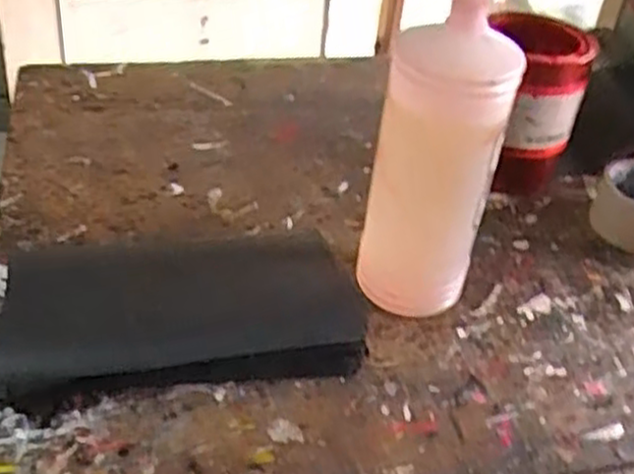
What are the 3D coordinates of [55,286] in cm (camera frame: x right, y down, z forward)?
(-19.5, 3.7, 58.4)

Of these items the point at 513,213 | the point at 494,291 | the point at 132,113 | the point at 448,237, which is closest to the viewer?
the point at 448,237

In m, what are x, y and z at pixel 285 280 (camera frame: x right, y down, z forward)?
(-0.024, 0.033, 0.597)

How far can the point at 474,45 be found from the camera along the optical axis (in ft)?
1.578

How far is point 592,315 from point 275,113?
40.6 cm

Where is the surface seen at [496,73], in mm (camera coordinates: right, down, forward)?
(113, -103, 492)

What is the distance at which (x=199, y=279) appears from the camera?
0.588 metres

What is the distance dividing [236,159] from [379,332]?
0.282 meters

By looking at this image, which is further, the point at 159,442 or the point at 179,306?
the point at 179,306

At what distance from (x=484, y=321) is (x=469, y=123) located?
172 millimetres

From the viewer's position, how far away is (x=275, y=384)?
53.0 centimetres

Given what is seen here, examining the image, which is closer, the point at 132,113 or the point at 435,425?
the point at 435,425

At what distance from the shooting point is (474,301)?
614 millimetres

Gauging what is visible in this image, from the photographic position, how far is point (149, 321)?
557 mm

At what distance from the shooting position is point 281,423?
20.02 inches

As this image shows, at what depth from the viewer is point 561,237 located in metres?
0.709

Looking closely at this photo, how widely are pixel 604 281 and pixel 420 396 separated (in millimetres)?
221

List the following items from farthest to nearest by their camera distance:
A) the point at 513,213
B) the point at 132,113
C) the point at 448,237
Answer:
the point at 132,113 > the point at 513,213 > the point at 448,237

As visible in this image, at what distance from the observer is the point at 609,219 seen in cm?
71.6

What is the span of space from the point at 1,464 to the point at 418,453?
0.254m

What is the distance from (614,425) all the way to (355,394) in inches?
7.02

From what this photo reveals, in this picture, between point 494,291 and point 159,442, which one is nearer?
point 159,442

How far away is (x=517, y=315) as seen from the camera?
23.92 inches
